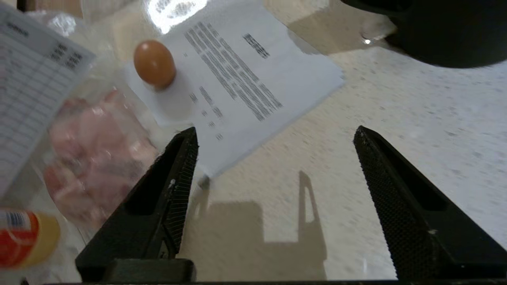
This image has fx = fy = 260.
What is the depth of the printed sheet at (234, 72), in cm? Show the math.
Actual size ≈ 16.3 cm
Edge pixels: (164, 125), (290, 32)
Size in the image = √((290 - 164)² + (125 - 32)²) = 157 px
Distance = focal length × actual size / size in the image = 260 × 16.3 / 157 = 27.0 cm
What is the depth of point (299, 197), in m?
0.213
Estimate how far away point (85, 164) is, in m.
0.216
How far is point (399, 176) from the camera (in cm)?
8.7
